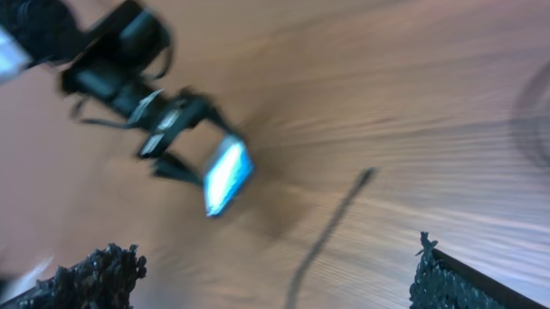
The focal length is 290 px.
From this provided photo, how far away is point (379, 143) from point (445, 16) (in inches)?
9.09

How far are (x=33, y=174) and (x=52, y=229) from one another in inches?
6.29

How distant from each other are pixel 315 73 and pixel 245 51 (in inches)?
10.57

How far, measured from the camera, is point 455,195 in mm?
315

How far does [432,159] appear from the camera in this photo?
0.35 m

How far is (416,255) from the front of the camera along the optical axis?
308 mm

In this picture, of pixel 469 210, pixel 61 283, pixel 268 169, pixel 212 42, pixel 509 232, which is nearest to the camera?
pixel 61 283

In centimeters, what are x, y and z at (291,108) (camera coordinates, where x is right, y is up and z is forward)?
(3.1, 8.3, 53.3)

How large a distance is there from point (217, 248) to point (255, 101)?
0.979 ft

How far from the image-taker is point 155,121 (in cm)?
34.6

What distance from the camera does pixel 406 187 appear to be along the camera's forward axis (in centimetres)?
34.8

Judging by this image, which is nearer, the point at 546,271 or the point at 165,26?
the point at 546,271

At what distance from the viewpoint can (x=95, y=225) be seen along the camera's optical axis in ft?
2.42

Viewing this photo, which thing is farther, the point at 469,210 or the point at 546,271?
the point at 469,210

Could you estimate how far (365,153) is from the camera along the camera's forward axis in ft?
1.32

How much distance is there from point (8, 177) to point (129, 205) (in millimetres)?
345

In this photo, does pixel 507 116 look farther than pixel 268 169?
No

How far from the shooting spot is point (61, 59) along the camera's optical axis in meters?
0.29

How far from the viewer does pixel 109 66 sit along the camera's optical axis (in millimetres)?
333

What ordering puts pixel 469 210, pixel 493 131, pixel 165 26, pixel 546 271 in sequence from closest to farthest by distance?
pixel 546 271 → pixel 469 210 → pixel 493 131 → pixel 165 26

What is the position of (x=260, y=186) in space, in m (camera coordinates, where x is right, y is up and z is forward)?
(-0.024, -0.053, 0.482)

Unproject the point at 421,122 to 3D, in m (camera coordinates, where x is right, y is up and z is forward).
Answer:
(0.192, 0.042, 0.379)

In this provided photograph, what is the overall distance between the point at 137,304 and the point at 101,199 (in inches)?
14.99
